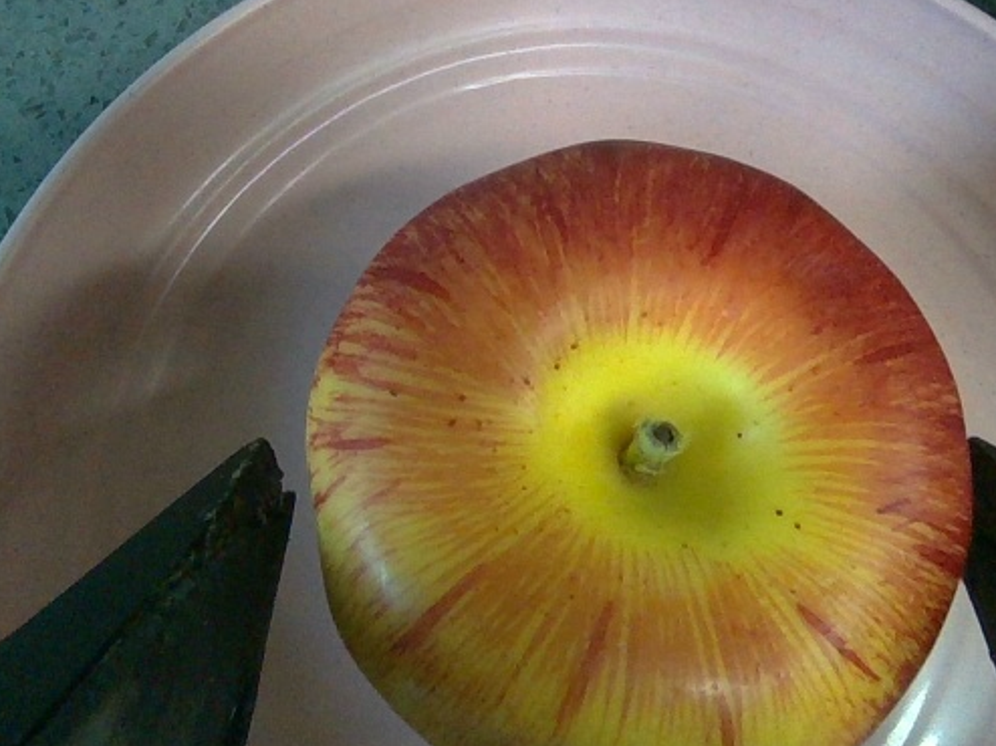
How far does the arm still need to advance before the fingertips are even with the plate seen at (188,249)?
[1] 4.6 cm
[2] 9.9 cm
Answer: 1
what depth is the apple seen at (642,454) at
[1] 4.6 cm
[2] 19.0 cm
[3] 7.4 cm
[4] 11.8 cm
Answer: 3
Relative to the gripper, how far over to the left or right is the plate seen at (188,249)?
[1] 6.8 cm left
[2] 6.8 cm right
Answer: 1
